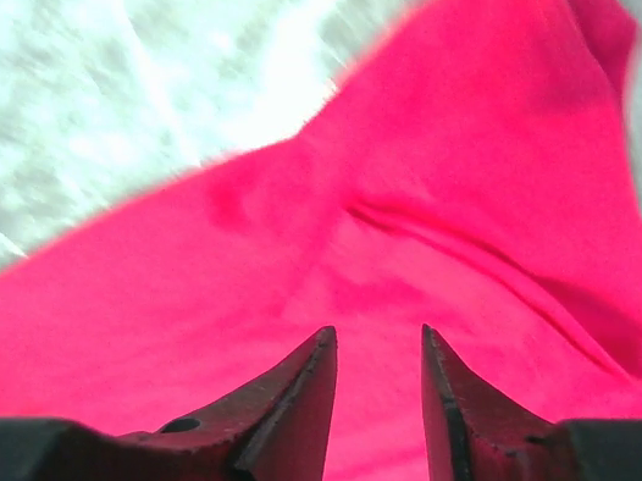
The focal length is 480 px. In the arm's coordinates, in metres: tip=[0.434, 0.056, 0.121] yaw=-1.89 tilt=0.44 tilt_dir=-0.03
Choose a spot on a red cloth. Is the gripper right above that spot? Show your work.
Red cloth: pixel (455, 195)
Spot straight below the gripper: (414, 225)
Offset right in the picture ≈ 0.020 m
Offset up in the picture ≈ 0.016 m
Picture right, in the arm's axes = (cos(yaw), sin(yaw)) = (cos(-1.89), sin(-1.89)) = (-0.314, -0.949)
Picture up, in the arm's axes = (-sin(yaw), cos(yaw)) = (0.949, -0.314)
Move = offset right × picture right + offset up × picture up = 0.020 × (-0.314, -0.949) + 0.016 × (0.949, -0.314) = (0.009, -0.024) m
New position = tip + move = (0.434, 0.056) + (0.009, -0.024) = (0.443, 0.032) m
Length of the move = √(0.009² + (-0.024)²) = 0.026 m
Lined up (within 0.02 m)? 0.026 ≥ 0.02, so no
